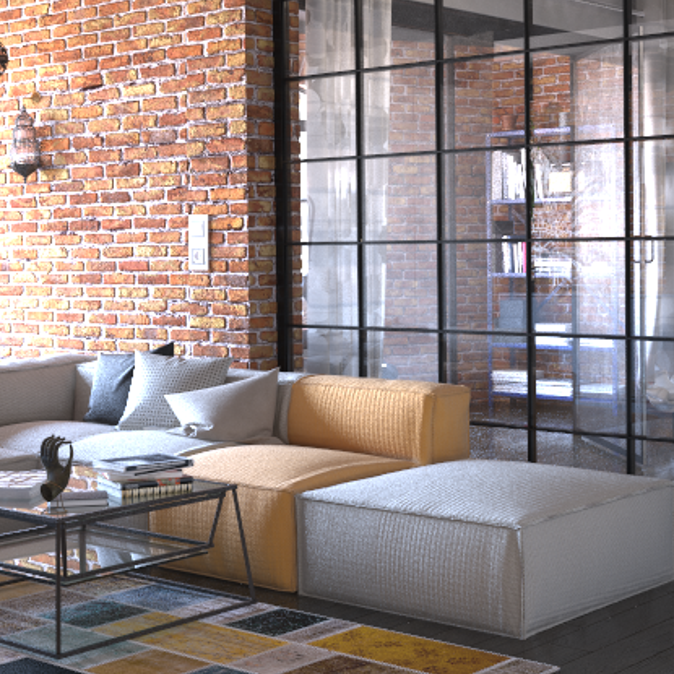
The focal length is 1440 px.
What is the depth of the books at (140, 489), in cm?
460.8
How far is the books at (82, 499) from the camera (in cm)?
438.5
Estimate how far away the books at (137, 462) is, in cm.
461.0
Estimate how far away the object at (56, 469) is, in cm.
424.6
